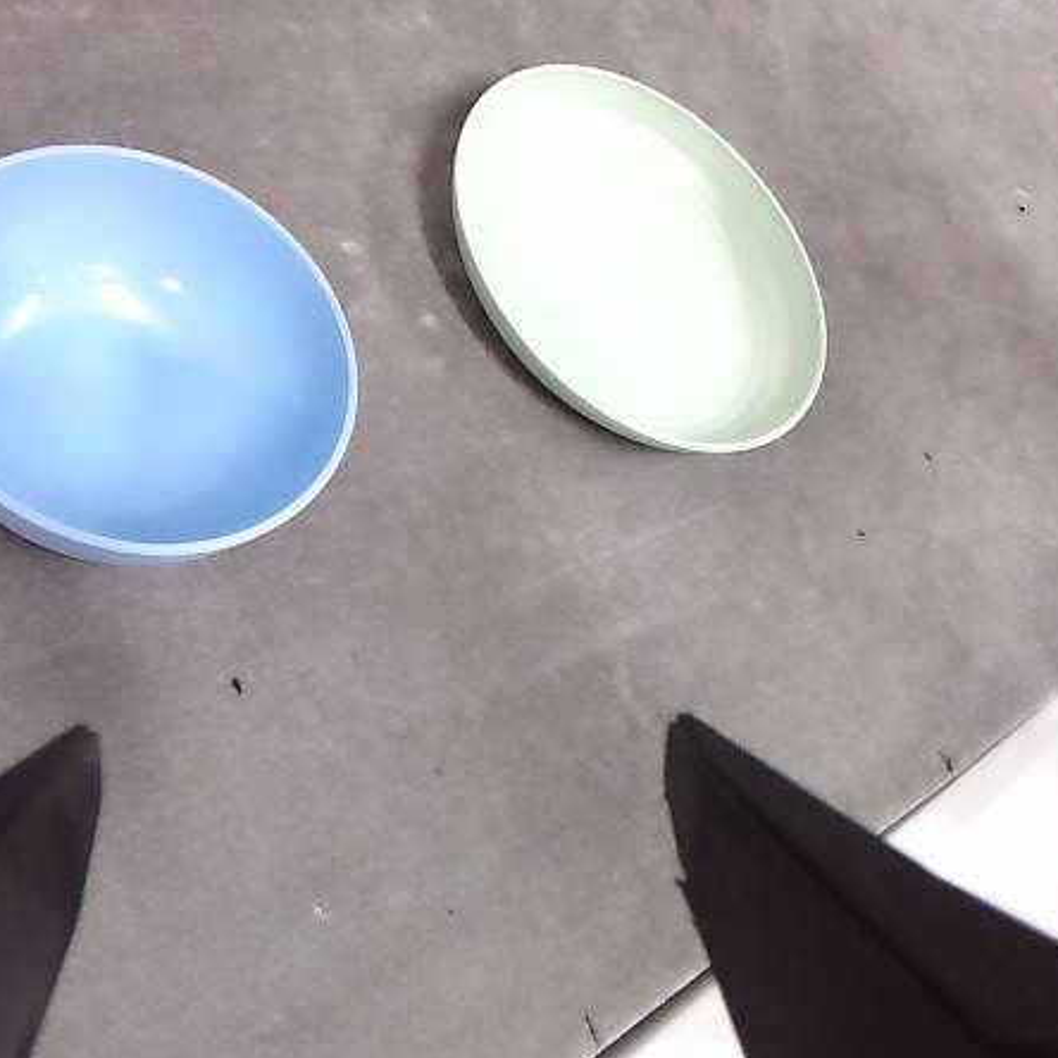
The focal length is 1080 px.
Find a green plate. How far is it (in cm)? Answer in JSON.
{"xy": [637, 263], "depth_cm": 51.0}
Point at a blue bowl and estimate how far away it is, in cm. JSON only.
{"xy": [122, 349], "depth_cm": 36.3}
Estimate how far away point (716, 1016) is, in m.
0.372
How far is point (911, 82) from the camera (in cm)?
71.3
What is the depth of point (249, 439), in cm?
36.0
